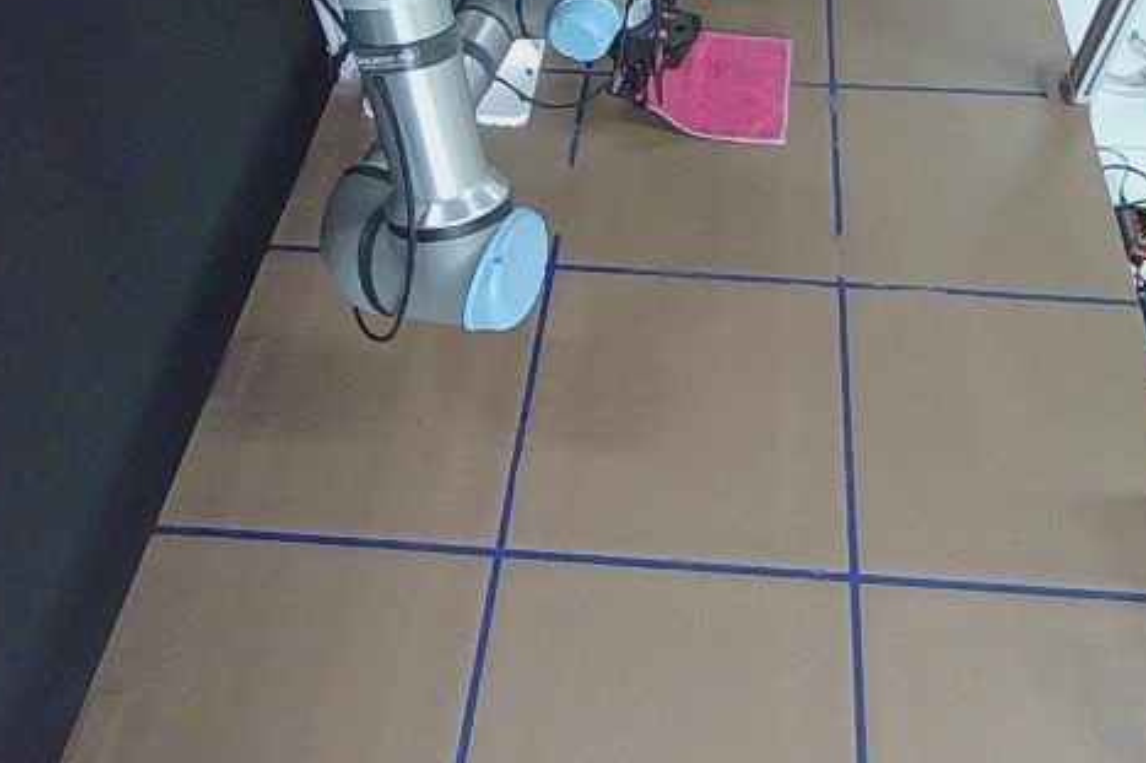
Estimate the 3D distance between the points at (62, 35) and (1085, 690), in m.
1.246
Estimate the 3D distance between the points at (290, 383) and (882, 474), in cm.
74.2
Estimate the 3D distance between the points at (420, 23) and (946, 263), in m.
0.818
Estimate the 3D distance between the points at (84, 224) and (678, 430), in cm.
70.5
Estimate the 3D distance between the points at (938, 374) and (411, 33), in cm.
76.5
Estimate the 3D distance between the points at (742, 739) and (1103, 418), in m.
0.587
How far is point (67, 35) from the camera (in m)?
0.930
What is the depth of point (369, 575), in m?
1.006
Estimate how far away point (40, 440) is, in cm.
96.3
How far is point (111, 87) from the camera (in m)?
1.015
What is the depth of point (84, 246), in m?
0.997
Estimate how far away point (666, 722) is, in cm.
92.1
